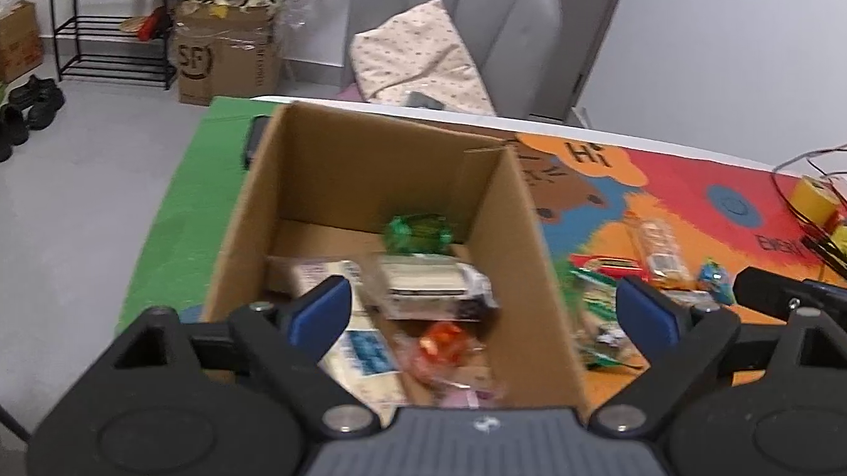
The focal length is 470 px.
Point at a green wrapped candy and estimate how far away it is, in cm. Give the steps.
Pixel: (420, 232)
Opposite edges: (383, 234), (453, 234)
Span in pixels = 453 - 383 = 70 px
Physical span ~ 4.6 cm
Depth = focal length * physical span / span in pixels = 470 * 4.6 / 70 = 30.9 cm
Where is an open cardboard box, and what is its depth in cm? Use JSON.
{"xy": [340, 152], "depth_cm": 29.3}
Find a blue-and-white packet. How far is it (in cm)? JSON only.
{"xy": [364, 350], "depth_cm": 22.1}
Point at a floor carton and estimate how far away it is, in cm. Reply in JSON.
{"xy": [226, 64], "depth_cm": 145.2}
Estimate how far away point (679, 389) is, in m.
0.065
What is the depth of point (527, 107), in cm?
103.5
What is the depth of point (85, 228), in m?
0.965
